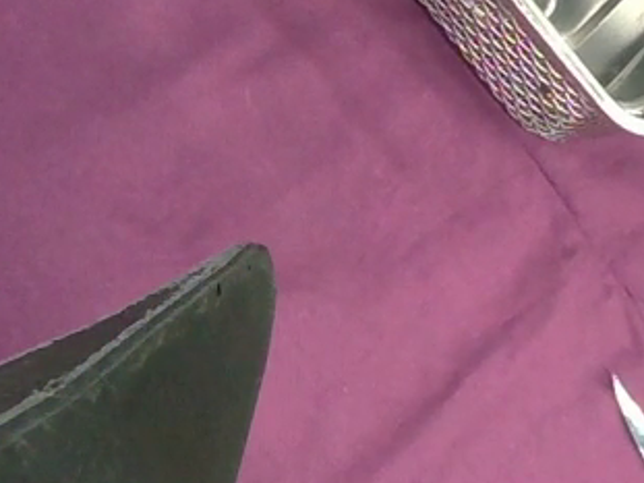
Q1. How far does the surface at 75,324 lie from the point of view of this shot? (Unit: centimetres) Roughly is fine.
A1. 32 cm

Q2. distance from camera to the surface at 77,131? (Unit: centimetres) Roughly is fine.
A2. 32 cm

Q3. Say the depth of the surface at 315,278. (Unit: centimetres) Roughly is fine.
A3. 35 cm

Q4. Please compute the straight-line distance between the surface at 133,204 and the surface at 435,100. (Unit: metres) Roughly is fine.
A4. 0.12 m

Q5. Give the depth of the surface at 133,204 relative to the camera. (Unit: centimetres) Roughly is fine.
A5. 33 cm

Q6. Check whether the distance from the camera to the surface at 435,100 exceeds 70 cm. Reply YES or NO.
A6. NO

